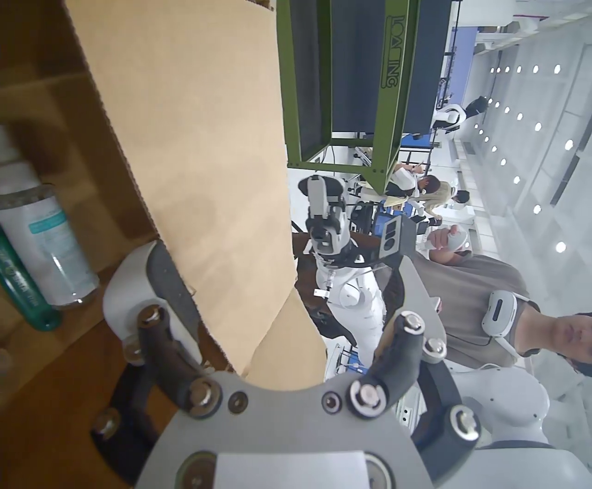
[request] What's the depth to the point at (505, 223)? Reply in plain English.
[reply] 4.704 m from the camera.
[request] From where this photo was taken, how far away is the point at (493, 46)? Reply in plain English.
[reply] The point at (493, 46) sits about 4.390 m away.
[request] Depth of the point at (409, 263) from the viewer? Reply in plain English.
[reply] The camera is 0.113 m from the point at (409, 263).
[request] At what distance from the camera does the point at (299, 111) appear? Reply in plain English.
[reply] Looks like 0.846 m.
[request] Estimate depth: the point at (450, 300). Reply in plain English.
[reply] 0.777 m.
[request] Please compare the point at (437, 381) and the point at (431, 73) and say which is nearer to the camera. Reply in plain English.
[reply] The point at (437, 381) sits closer.
